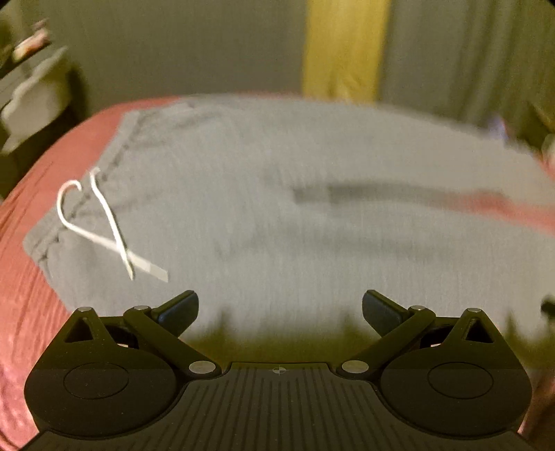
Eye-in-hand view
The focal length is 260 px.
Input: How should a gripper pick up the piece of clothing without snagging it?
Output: Pinch a fold of the fabric gently and lift slowly, keeping the loose cord clear of the fingers.
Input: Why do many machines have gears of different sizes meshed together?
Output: Meshing gears of different sizes lets a machine trade speed for turning force, or the other way round.
Input: Need depth of the spot at (423,423) from the camera.
Output: 3.6 cm
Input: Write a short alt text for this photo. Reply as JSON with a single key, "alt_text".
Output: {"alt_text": "A grey garment with a white drawstring lies flat on a reddish surface, with two black gripper fingers in front."}
Input: Could you check which is nearer to the camera, the grey pants at (278,215) or the spot at (242,140)?
Output: The grey pants at (278,215)
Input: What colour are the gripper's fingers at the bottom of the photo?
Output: The gripper's fingers are black.
Input: I want to know how far the white drawstring at (114,227) is from the camera.
Output: 25.9 cm
Input: is the camera less than 30 cm away from the spot at (383,16)
Yes or no?
Output: No
